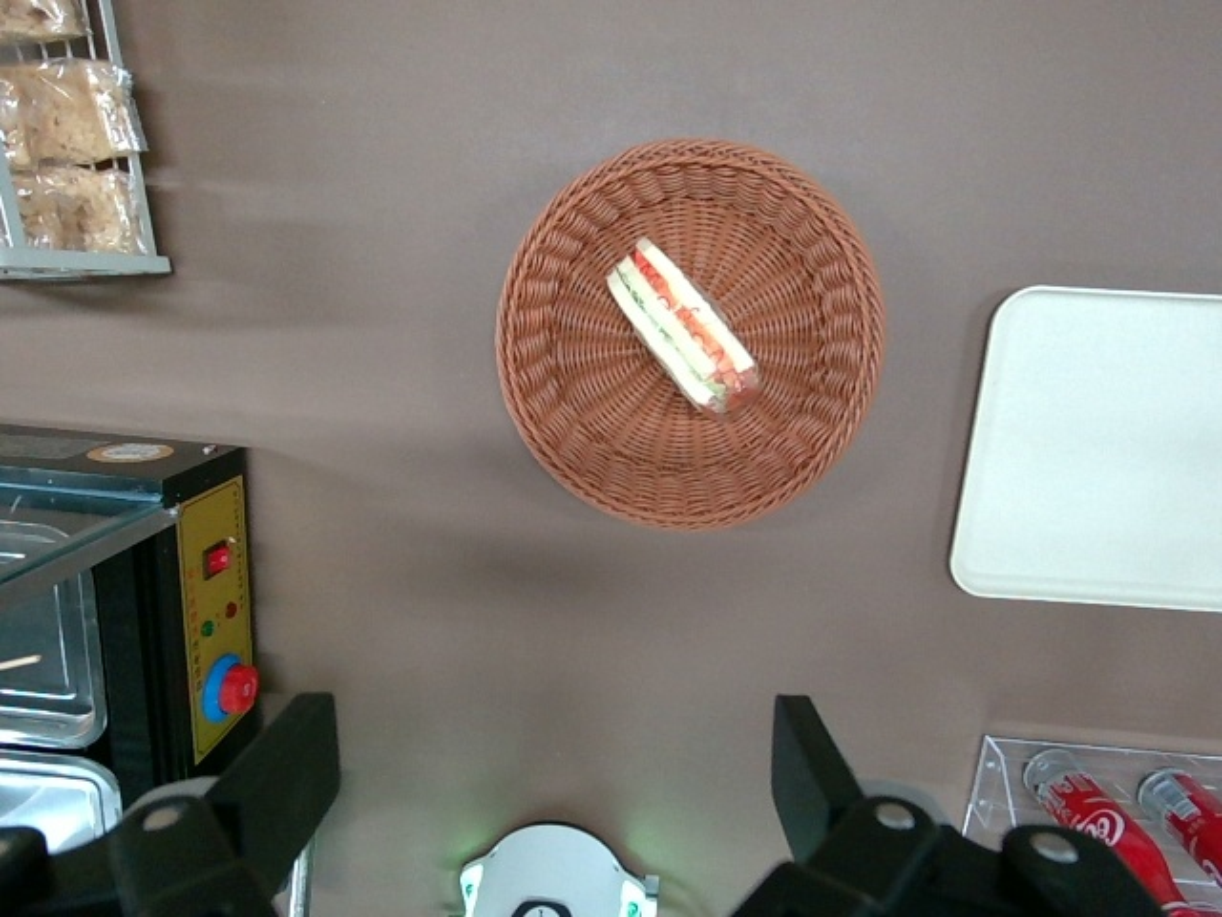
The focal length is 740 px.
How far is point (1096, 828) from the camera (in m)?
0.601
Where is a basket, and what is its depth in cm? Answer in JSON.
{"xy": [575, 402], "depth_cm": 62.0}
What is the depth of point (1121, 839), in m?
0.588
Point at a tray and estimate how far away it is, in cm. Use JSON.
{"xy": [1098, 449], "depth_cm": 61.6}
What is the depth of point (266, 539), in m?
0.683
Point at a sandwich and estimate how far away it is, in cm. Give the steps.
Pixel: (682, 325)
Endpoints: (650, 351), (710, 304)
Apparent size = √((710 − 650)² + (351 − 304)²) = 76 px
Actual size ≈ 5.3 cm
Depth = focal length × actual size ÷ apparent size = 740 × 5.3 ÷ 76 = 51.6 cm
